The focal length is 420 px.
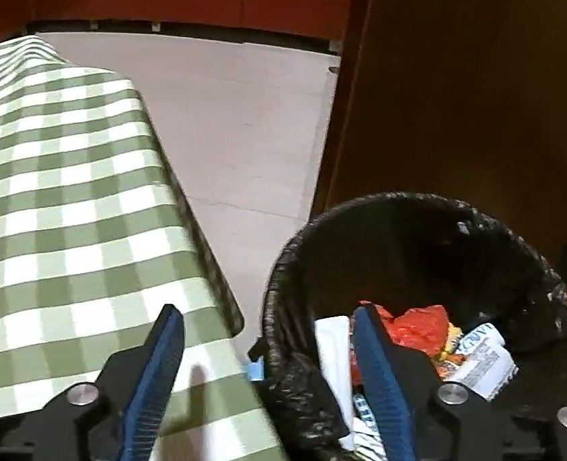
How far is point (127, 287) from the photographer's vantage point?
0.490 feet

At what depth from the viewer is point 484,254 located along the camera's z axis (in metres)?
0.29

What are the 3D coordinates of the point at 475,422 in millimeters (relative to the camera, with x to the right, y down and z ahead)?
(37, 37, 68)

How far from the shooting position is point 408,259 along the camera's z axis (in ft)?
1.02

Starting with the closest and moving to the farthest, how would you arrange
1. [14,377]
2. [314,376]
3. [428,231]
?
1. [14,377]
2. [314,376]
3. [428,231]

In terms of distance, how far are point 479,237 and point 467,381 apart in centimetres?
10.8

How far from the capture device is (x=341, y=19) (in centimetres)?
143.8

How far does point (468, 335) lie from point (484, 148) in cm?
32.1

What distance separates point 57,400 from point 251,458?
0.07 metres

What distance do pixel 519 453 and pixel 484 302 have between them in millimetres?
266

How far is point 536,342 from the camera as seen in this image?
257 mm

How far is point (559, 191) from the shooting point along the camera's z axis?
54.2 centimetres

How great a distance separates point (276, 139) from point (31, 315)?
3.587 ft

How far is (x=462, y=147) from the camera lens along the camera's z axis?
528 mm

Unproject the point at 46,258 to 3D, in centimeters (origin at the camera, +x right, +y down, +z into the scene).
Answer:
(-9.6, 1.2, 15.1)

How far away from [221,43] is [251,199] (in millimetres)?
882

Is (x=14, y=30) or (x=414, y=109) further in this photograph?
(x=14, y=30)

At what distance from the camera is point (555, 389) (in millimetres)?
219

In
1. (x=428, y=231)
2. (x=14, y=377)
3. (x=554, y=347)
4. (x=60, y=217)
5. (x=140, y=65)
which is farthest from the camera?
(x=140, y=65)

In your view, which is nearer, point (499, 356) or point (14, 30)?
point (499, 356)

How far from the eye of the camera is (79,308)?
5.51 inches

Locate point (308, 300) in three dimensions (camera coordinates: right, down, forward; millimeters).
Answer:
(16, 45, 265)
